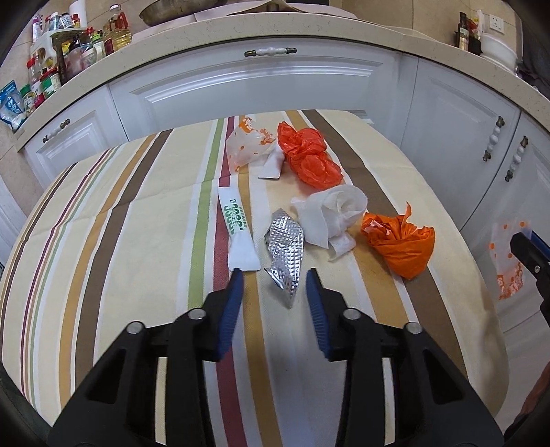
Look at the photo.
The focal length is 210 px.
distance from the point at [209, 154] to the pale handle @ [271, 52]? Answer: about 302 millimeters
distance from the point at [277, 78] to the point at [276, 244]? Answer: about 458 millimeters
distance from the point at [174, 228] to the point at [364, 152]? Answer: about 248 millimeters
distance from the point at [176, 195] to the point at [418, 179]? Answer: about 289 millimeters
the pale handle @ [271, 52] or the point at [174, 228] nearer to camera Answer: the point at [174, 228]
